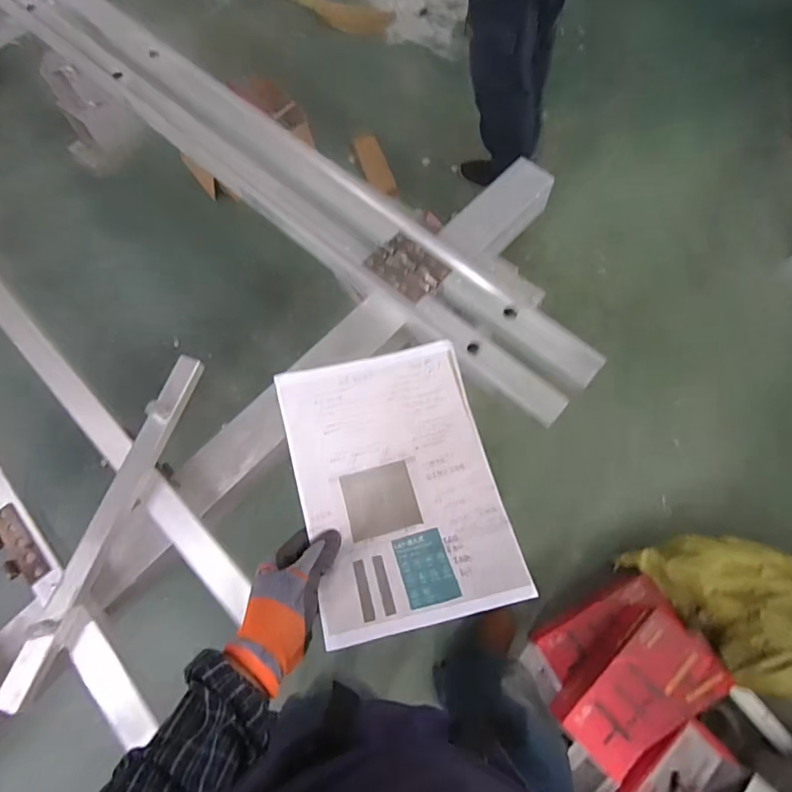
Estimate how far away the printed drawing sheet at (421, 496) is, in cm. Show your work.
Edges: (378, 357), (433, 626)
True size ~ 28.8 cm
Size in pixels = sqrt((433 - 378)**2 + (626 - 357)**2) = 275 px
Focal length ~ 500 px
Distance = focal length * true size / size in pixels = 500 * 28.8 / 275 = 52.4 cm
